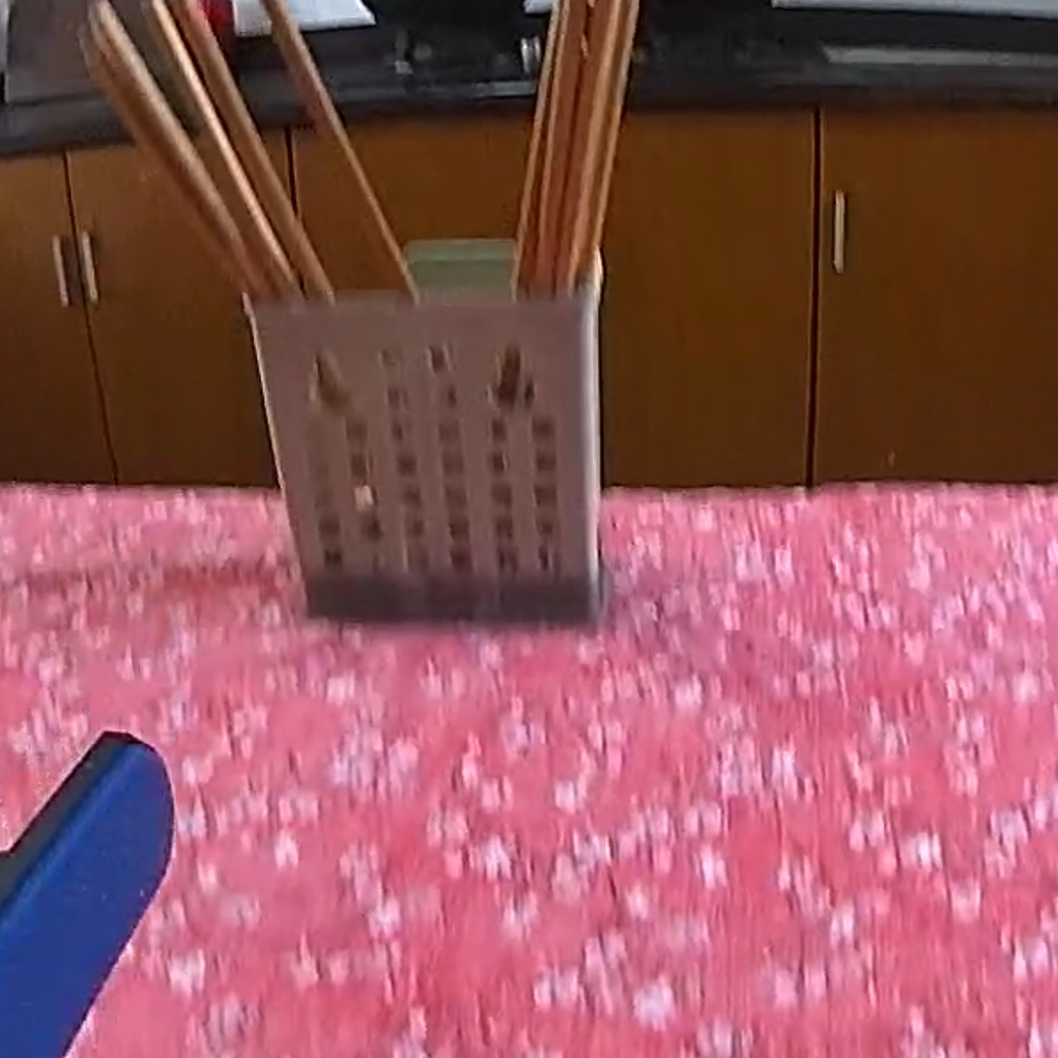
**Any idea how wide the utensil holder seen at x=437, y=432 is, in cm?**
12.9 cm.

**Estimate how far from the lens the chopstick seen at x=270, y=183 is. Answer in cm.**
38.9 cm.

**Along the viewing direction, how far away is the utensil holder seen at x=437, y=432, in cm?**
41.5 cm.

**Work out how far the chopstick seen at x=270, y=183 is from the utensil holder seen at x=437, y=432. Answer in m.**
0.114 m.

